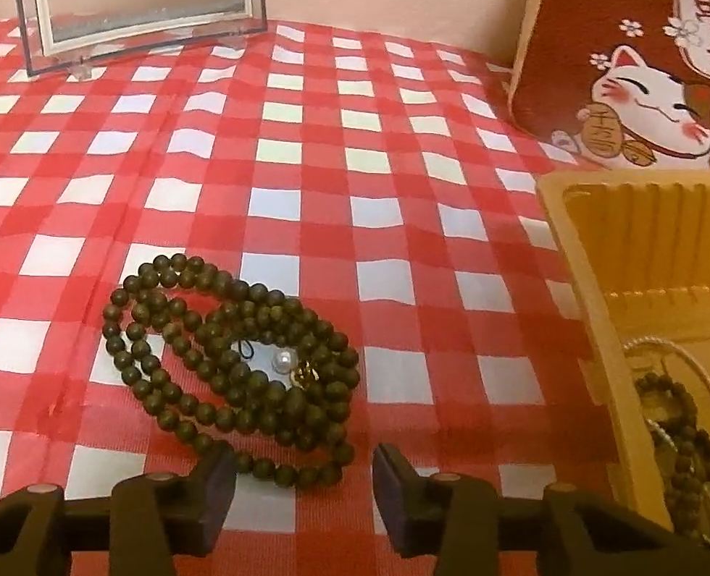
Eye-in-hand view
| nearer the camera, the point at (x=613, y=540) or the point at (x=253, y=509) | the point at (x=613, y=540) |
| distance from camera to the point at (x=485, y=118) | 16.1 inches |
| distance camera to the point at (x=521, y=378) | 9.1 inches |
